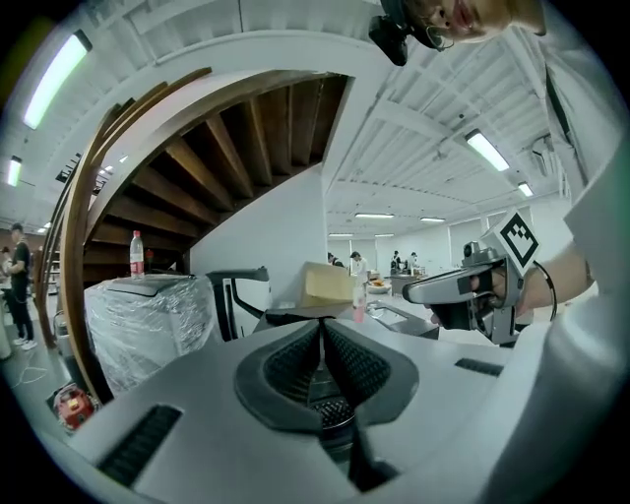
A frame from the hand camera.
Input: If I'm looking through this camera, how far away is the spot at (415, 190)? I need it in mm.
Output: 2831 mm.
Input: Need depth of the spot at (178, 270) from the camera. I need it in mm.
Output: 1452 mm.
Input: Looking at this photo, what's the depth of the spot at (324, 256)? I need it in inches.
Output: 75.7 in.
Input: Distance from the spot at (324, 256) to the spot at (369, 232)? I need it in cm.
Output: 412.2 cm.
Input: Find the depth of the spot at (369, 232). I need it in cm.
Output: 547.9 cm.
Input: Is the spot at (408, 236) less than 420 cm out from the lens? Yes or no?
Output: No.
